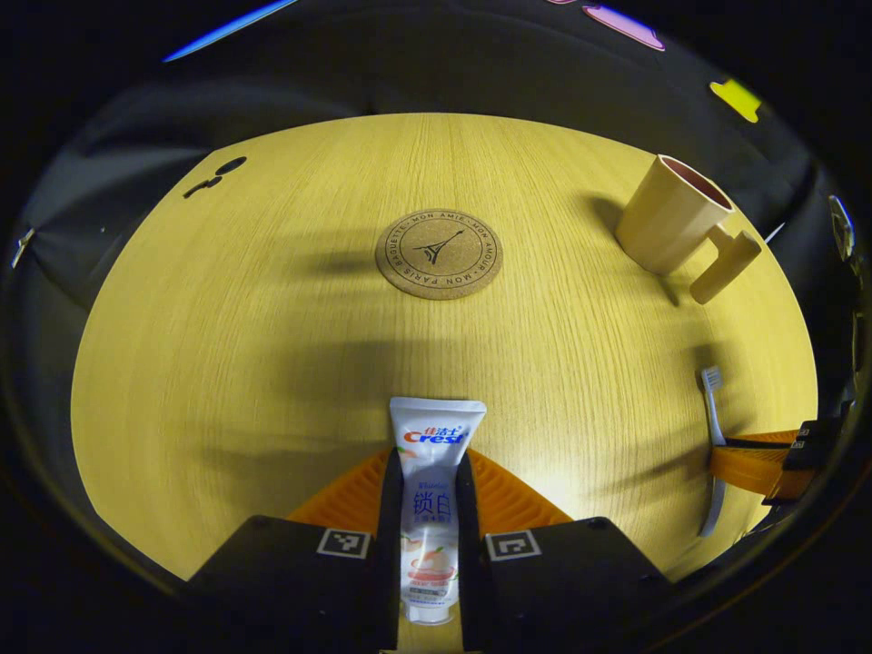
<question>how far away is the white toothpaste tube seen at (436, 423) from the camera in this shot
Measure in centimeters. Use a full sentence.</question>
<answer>The white toothpaste tube seen at (436, 423) lies at roughly 12.5 centimeters from the camera.</answer>
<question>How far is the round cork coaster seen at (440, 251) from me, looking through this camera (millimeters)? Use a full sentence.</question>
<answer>The round cork coaster seen at (440, 251) has a depth from the camera of 200 millimeters.</answer>
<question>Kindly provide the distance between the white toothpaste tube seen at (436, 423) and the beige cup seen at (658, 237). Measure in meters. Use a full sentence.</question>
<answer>The segment joining the white toothpaste tube seen at (436, 423) and the beige cup seen at (658, 237) has a length of 0.216 meters.</answer>
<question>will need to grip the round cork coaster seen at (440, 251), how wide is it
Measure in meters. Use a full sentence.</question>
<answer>The span of the round cork coaster seen at (440, 251) from edge to edge is 0.092 meters.</answer>
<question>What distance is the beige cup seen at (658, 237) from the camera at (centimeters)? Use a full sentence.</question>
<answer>The estimated depth of the beige cup seen at (658, 237) from the camera is 16.1 centimeters.</answer>
